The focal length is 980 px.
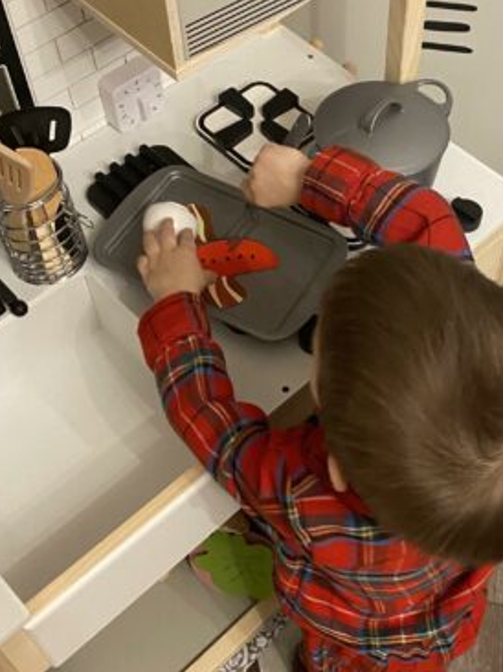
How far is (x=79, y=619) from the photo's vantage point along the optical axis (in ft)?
3.32

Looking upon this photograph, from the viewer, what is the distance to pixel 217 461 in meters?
0.97

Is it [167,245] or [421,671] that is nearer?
[167,245]

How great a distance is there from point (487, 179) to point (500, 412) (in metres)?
0.58

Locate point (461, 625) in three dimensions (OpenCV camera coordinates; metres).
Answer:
(0.25, 0.34, 1.17)

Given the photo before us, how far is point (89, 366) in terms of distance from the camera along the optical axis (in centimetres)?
123

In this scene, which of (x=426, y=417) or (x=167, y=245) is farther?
(x=167, y=245)

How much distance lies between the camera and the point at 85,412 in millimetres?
1199

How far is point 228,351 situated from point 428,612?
1.17 ft

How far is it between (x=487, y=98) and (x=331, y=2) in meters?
0.31

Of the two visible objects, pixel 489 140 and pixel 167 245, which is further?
pixel 489 140

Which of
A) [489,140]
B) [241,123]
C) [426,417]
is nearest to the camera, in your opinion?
[426,417]

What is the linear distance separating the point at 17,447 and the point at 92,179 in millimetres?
344

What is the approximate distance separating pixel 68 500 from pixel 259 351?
0.90 ft

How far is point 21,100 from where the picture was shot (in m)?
1.21

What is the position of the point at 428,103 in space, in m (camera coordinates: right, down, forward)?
(0.21, -0.27, 1.14)

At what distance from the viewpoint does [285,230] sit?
1168 millimetres

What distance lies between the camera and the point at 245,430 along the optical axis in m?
0.96

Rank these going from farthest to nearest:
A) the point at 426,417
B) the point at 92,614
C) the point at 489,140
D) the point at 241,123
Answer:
1. the point at 489,140
2. the point at 241,123
3. the point at 92,614
4. the point at 426,417

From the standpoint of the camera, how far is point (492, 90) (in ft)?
5.27

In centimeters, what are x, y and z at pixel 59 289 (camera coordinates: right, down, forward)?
(-22, -5, 115)

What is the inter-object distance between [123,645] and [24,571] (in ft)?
1.18

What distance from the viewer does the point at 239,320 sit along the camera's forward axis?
3.62 ft
